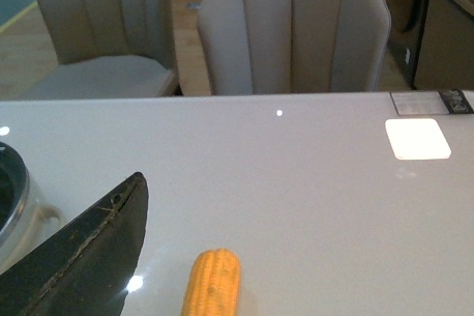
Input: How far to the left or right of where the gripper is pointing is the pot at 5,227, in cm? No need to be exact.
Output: 25 cm left
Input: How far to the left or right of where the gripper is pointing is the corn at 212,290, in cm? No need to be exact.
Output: 7 cm left
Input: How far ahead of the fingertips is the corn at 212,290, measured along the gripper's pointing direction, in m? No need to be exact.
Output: 0.17 m
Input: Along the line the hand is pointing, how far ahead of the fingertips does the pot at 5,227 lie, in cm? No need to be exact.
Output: 17 cm
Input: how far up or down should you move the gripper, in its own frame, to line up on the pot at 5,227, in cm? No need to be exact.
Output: 20 cm down
